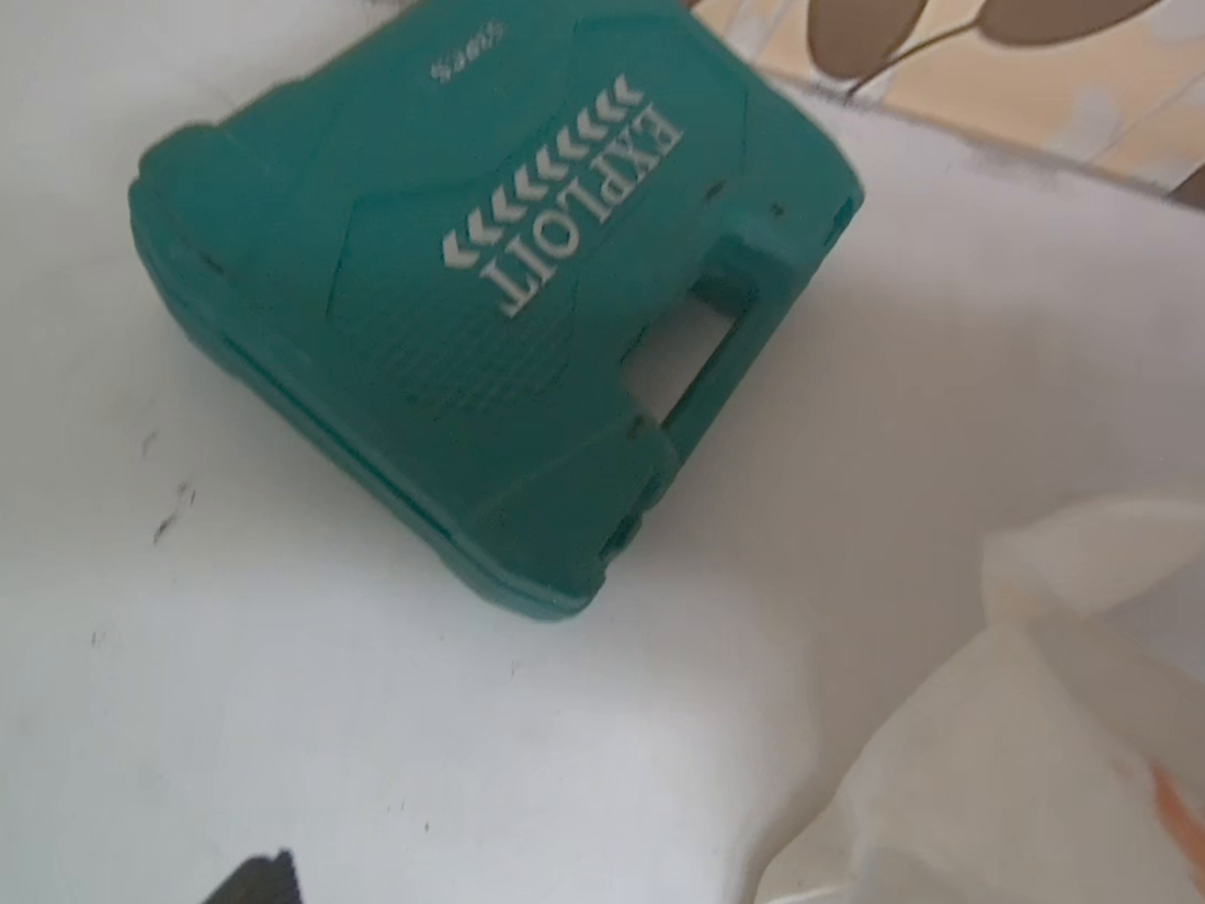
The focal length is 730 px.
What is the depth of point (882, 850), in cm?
24.5
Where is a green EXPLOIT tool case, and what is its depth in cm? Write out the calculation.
Pixel: (423, 243)
Edges: (321, 68), (716, 413)
Apparent span = √((716 − 321)² + (413 − 68)²) = 524 px
Real span ≈ 18.3 cm
Distance = focal length × real span / apparent span = 730 × 18.3 / 524 = 25.5 cm
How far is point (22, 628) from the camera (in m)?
0.22
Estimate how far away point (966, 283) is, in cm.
40.5
